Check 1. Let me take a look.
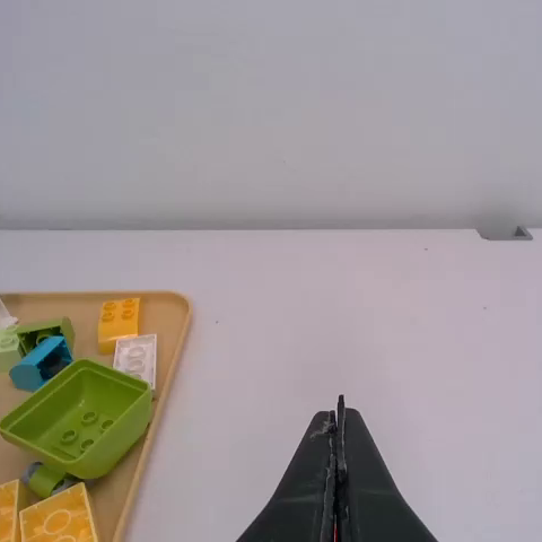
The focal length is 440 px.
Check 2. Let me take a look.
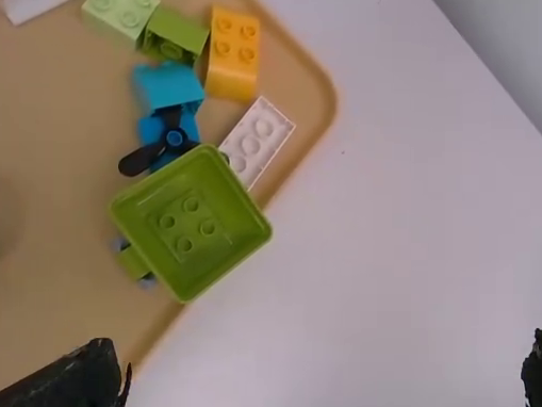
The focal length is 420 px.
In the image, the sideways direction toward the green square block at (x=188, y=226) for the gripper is left.
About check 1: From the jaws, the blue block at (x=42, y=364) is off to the left as seen in the photo.
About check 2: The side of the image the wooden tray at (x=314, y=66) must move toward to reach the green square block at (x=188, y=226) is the left.
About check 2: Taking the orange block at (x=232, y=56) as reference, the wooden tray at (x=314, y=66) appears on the right side in the photo.
